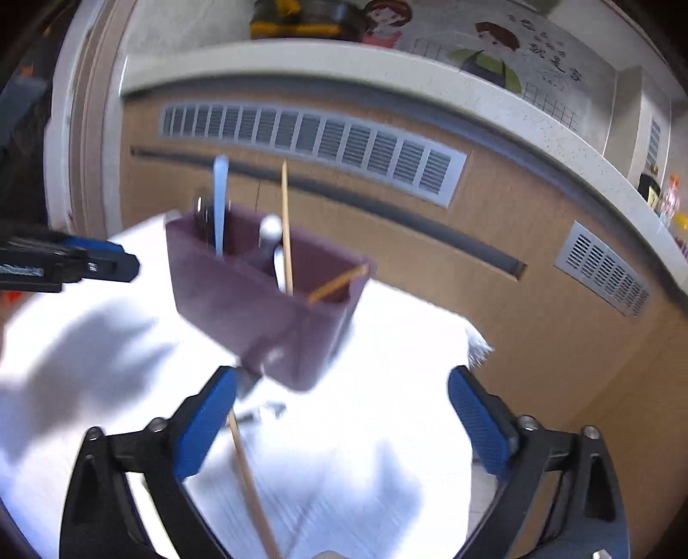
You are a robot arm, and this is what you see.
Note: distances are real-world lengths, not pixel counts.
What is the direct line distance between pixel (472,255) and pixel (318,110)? 0.307 m
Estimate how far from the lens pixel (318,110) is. 0.311 m
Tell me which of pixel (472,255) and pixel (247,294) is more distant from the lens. Pixel (472,255)
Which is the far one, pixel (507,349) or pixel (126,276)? Pixel (507,349)
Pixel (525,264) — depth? 0.332 m
